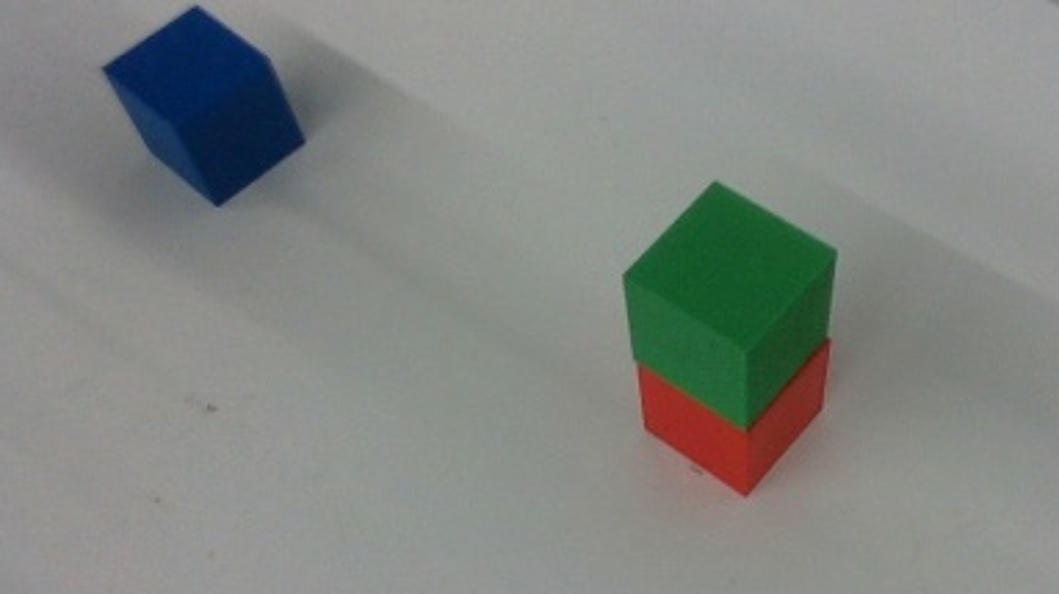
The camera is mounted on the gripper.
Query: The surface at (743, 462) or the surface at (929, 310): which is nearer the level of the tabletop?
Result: the surface at (929, 310)
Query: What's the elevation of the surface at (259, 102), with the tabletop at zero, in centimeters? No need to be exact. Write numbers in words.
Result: three centimetres
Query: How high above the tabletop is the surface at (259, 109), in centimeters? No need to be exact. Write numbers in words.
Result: three centimetres
